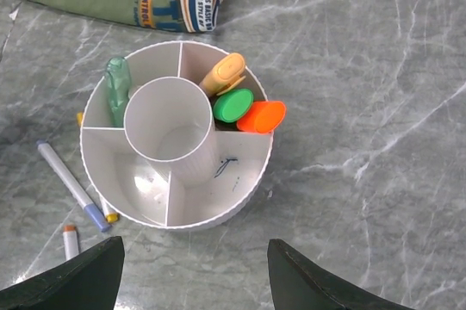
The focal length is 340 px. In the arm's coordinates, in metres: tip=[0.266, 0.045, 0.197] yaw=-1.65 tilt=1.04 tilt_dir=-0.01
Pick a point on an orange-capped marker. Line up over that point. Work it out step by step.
Orange-capped marker: at (264, 115)
Spot straight below the gripper: (223, 252)
Offset right in the picture ~ 0.036 m
Offset up in the picture ~ 0.088 m
Picture right, in the arm's axes = (cos(yaw), sin(yaw)) = (cos(-1.65), sin(-1.65)) = (-0.079, -0.997)
Picture up, in the arm's axes = (-sin(yaw), cos(yaw)) = (0.997, -0.079)
Move = offset right * picture right + offset up * picture up = 0.036 * (-0.079, -0.997) + 0.088 * (0.997, -0.079) = (0.085, -0.043) m
Target = tip + move = (0.266, 0.045) + (0.085, -0.043) = (0.351, 0.002) m
Distance to move = sqrt(0.085**2 + (-0.043)**2) = 0.095 m
Already lined up (within 0.02 m)? 0.095 >= 0.02, so no
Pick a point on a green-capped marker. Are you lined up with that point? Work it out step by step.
Green-capped marker: at (232, 106)
Spot straight below the gripper: (223, 252)
Offset right in the picture ~ 0.015 m
Offset up in the picture ~ 0.094 m
Picture right, in the arm's axes = (cos(yaw), sin(yaw)) = (cos(-1.65), sin(-1.65)) = (-0.079, -0.997)
Picture up, in the arm's axes = (-sin(yaw), cos(yaw)) = (0.997, -0.079)
Move = offset right * picture right + offset up * picture up = 0.015 * (-0.079, -0.997) + 0.094 * (0.997, -0.079) = (0.093, -0.022) m
Target = tip + move = (0.266, 0.045) + (0.093, -0.022) = (0.359, 0.023) m
Distance to move = sqrt(0.093**2 + (-0.022)**2) = 0.096 m
Lined up (within 0.02 m)? 0.096 >= 0.02, so no
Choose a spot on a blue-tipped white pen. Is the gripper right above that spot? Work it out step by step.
Blue-tipped white pen: at (45, 149)
Spot straight below the gripper: (223, 252)
Offset right in the picture ~ -0.187 m
Offset up in the picture ~ 0.107 m
Picture right, in the arm's axes = (cos(yaw), sin(yaw)) = (cos(-1.65), sin(-1.65)) = (-0.079, -0.997)
Picture up, in the arm's axes = (-sin(yaw), cos(yaw)) = (0.997, -0.079)
Move = offset right * picture right + offset up * picture up = -0.187 * (-0.079, -0.997) + 0.107 * (0.997, -0.079) = (0.121, 0.178) m
Target = tip + move = (0.266, 0.045) + (0.121, 0.178) = (0.387, 0.223) m
Distance to move = sqrt(0.121**2 + 0.178**2) = 0.215 m
Lined up (within 0.02 m)? 0.215 >= 0.02, so no
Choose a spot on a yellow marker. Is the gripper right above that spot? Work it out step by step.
Yellow marker: at (225, 77)
Spot straight below the gripper: (223, 252)
Offset right in the picture ~ 0.011 m
Offset up in the picture ~ 0.108 m
Picture right, in the arm's axes = (cos(yaw), sin(yaw)) = (cos(-1.65), sin(-1.65)) = (-0.079, -0.997)
Picture up, in the arm's axes = (-sin(yaw), cos(yaw)) = (0.997, -0.079)
Move = offset right * picture right + offset up * picture up = 0.011 * (-0.079, -0.997) + 0.108 * (0.997, -0.079) = (0.107, -0.019) m
Target = tip + move = (0.266, 0.045) + (0.107, -0.019) = (0.373, 0.026) m
Distance to move = sqrt(0.107**2 + (-0.019)**2) = 0.109 m
Lined up (within 0.02 m)? 0.109 >= 0.02, so no
